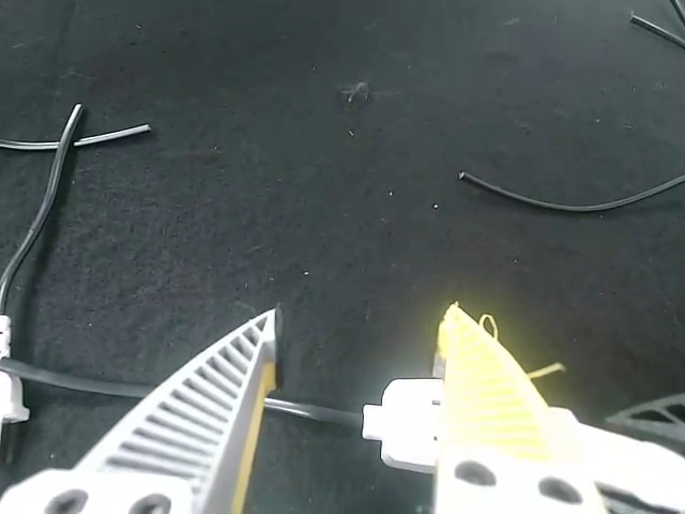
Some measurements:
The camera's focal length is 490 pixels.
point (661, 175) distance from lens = 26.3 cm.
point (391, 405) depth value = 16.8 cm.
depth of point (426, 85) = 29.1 cm.
